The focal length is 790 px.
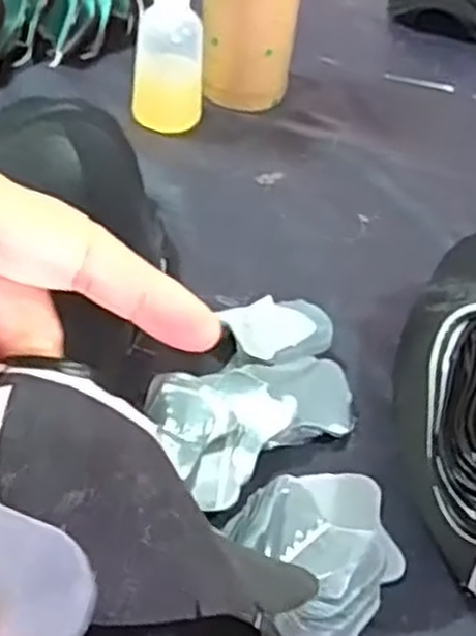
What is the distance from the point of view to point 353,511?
484 mm

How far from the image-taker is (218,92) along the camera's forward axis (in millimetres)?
814

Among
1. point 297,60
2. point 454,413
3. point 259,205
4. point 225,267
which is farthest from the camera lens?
point 297,60

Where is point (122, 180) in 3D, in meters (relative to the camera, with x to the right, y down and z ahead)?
(-0.074, -0.085, 0.522)

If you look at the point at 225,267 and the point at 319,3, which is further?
the point at 319,3

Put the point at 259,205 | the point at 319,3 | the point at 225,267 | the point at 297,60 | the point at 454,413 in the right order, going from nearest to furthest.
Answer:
the point at 454,413 → the point at 225,267 → the point at 259,205 → the point at 297,60 → the point at 319,3

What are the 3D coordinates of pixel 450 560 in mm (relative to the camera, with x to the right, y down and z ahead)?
(128, 146, 463)

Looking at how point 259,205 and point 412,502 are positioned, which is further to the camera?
point 259,205

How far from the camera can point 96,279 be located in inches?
8.66

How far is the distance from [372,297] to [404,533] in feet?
0.71

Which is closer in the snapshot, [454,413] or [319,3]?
[454,413]

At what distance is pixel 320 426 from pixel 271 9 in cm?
42.7

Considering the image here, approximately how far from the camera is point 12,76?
81.6cm

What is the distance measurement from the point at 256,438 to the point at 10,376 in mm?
311

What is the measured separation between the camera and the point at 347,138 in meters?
0.80

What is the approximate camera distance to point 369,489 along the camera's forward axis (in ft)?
1.63

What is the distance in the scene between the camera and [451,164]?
0.77 m

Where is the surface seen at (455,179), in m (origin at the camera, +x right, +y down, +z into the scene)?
(0.195, -0.120, 0.748)

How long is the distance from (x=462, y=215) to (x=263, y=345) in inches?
10.43

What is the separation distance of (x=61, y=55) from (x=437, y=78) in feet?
1.30

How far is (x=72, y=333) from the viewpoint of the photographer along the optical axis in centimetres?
46.8

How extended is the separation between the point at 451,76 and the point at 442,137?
0.471 feet

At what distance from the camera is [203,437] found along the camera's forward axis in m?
0.50
